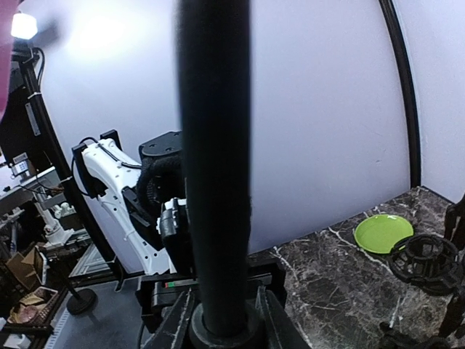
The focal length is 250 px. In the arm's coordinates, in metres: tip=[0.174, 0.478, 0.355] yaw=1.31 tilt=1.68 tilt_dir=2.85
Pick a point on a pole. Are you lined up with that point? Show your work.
Pole: at (214, 168)
Where the gripper would land, going straight down: below the image
Error right in the image ≈ 0.016 m
Error up in the image ≈ -0.031 m, after correcting for the viewing angle (in raw pixels, the point is above the landing spot)
Image right, in the arm's axes = (cos(yaw), sin(yaw)) = (cos(1.31), sin(1.31)) = (0.258, 0.966)
Image up, in the arm's axes = (-sin(yaw), cos(yaw)) = (-0.966, 0.258)
Move = error right × image right + error up × image up = 0.016 × (0.258, 0.966) + (-0.031) × (-0.966, 0.258) = (0.034, 0.007) m
New position = tip + move = (0.174, 0.478) + (0.034, 0.007) = (0.208, 0.485) m
Length of the move = √(0.034² + 0.007²) = 0.035 m
Lined up (within 0.02 m)? 0.035 ≥ 0.02, so no
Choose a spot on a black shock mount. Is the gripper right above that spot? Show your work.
Black shock mount: at (427, 262)
Where the gripper would land, going straight down: below the image
Error right in the image ≈ 0.199 m
Error up in the image ≈ 0.096 m
Image right, in the arm's axes = (cos(yaw), sin(yaw)) = (cos(1.31), sin(1.31)) = (0.258, 0.966)
Image up, in the arm's axes = (-sin(yaw), cos(yaw)) = (-0.966, 0.258)
Move = error right × image right + error up × image up = 0.199 × (0.258, 0.966) + 0.096 × (-0.966, 0.258) = (-0.041, 0.217) m
New position = tip + move = (0.174, 0.478) + (-0.041, 0.217) = (0.133, 0.695) m
Length of the move = √((-0.041)² + 0.217²) = 0.221 m
Lined up (within 0.02 m)? 0.221 ≥ 0.02, so no
